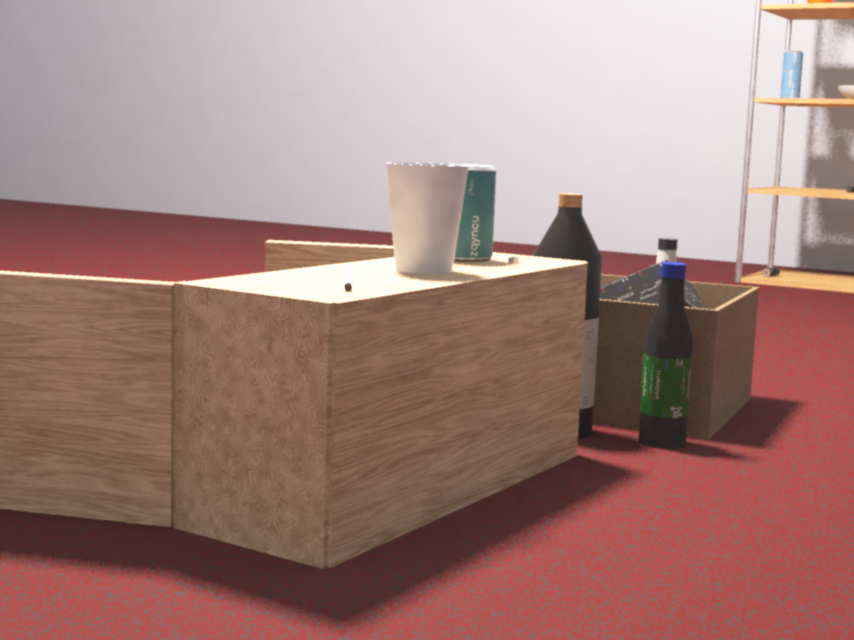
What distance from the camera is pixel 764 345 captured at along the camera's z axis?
2370 millimetres

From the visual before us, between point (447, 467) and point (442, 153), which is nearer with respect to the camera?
point (447, 467)

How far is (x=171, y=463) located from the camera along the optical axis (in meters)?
1.167

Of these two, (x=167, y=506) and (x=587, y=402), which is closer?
(x=167, y=506)

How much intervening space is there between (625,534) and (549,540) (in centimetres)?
8.1

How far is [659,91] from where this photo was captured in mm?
4055

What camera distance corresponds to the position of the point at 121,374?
116.4 centimetres

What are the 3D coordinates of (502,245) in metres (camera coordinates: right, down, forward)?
(0.260, -0.256, 4.265)

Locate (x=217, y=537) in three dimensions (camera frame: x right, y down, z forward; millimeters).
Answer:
(-195, 203, 1153)

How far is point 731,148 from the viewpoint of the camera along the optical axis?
3.953m

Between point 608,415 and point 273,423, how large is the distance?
0.676 meters

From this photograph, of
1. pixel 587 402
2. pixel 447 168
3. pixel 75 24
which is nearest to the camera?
pixel 447 168

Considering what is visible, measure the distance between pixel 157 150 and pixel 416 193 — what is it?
4139 millimetres

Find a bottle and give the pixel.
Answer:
[667,366]

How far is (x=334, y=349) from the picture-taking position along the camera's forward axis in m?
1.062

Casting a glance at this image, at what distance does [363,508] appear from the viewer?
1.124 m

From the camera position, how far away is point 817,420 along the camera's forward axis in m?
1.739

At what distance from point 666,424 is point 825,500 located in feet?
0.806
